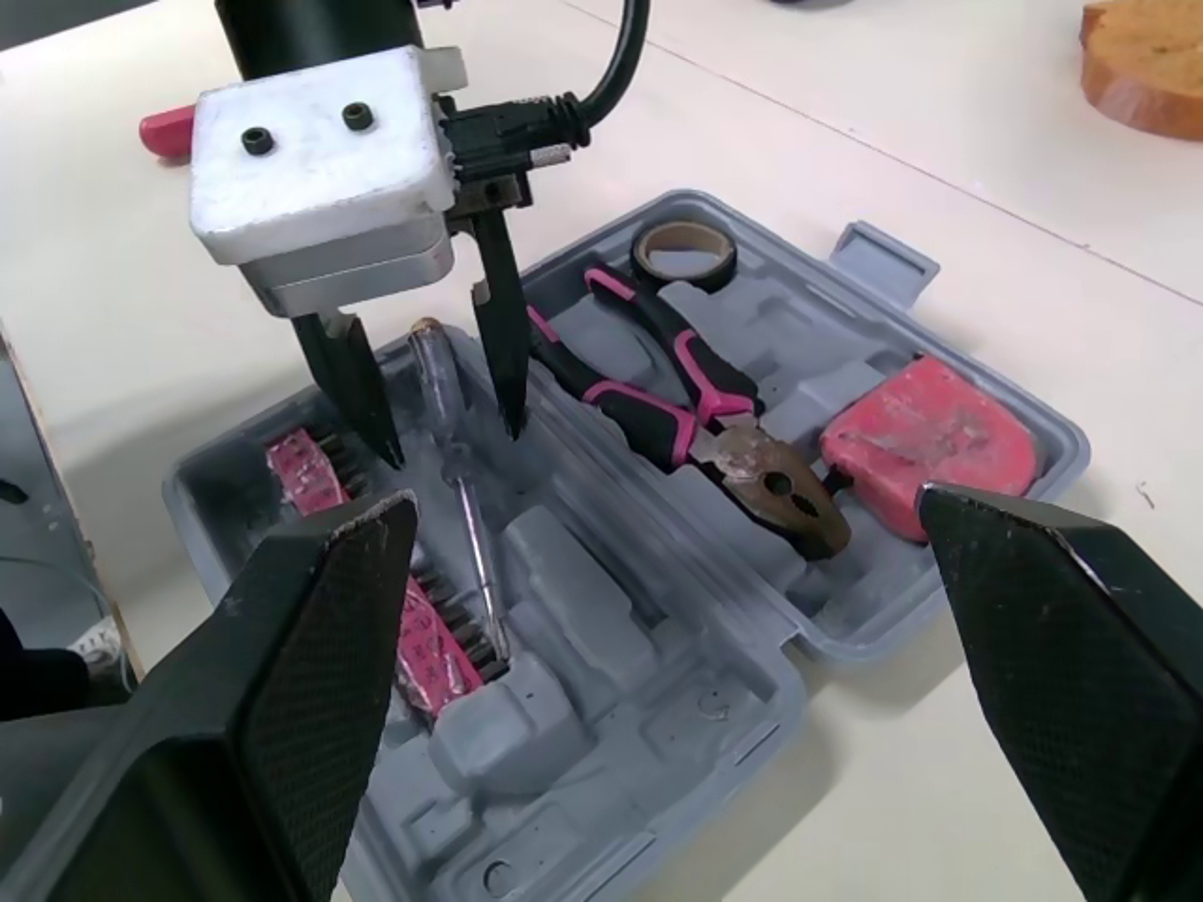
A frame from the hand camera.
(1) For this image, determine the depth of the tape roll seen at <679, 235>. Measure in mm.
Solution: 318 mm, roughly.
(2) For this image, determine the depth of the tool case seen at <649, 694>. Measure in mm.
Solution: 203 mm, roughly.
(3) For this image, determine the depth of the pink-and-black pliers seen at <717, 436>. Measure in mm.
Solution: 247 mm, roughly.
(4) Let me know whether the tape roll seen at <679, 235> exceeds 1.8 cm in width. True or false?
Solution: True
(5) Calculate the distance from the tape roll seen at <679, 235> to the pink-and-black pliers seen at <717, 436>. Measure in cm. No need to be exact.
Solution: Roughly 11 cm in a straight line.
